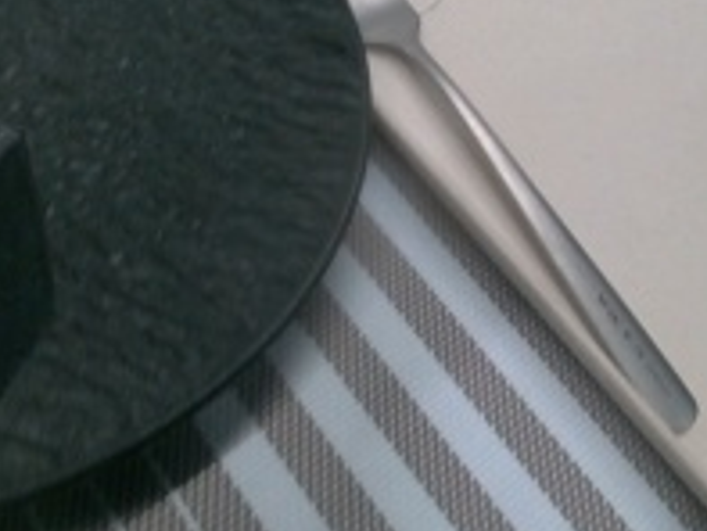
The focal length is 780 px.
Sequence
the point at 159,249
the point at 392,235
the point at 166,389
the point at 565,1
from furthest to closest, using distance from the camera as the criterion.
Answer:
the point at 565,1
the point at 392,235
the point at 159,249
the point at 166,389

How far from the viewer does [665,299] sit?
0.208m

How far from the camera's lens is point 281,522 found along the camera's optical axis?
17.5 cm

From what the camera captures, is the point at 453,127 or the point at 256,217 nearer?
the point at 256,217

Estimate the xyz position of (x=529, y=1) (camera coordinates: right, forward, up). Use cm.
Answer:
(5.8, 25.0, 8.7)

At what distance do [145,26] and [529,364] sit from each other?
0.139 m

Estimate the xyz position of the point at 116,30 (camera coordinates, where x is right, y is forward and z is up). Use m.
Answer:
(-0.065, 0.216, 0.065)

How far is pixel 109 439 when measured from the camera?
15.7cm

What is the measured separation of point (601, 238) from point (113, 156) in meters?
0.132

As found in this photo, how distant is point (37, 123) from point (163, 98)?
0.032m

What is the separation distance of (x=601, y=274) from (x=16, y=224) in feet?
0.534

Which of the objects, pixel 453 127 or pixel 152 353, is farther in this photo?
pixel 453 127

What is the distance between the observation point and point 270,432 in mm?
183

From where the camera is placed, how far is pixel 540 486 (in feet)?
0.607

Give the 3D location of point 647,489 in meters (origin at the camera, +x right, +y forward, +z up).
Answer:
(0.071, 0.188, -0.054)

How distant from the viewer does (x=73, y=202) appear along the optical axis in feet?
0.630

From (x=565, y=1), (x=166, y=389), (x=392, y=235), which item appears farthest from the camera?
(x=565, y=1)

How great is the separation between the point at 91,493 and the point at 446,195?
113 mm

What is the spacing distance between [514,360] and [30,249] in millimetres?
139

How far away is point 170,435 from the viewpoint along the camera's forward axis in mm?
180

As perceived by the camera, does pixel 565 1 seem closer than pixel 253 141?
No

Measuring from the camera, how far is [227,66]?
0.212 m

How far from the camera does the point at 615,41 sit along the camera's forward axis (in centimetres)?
24.7
